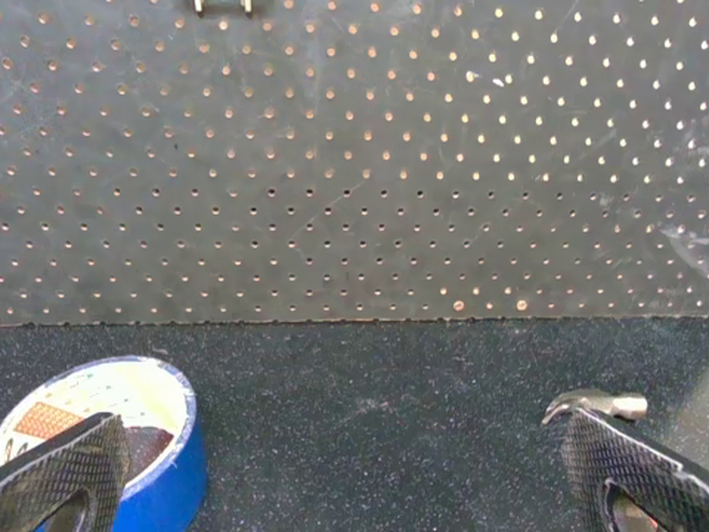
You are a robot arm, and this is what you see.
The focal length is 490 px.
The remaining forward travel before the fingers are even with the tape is 12.6 centimetres.
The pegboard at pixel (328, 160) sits 24.4 centimetres from the gripper's fingertips.
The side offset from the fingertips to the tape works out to 11.8 centimetres to the left.
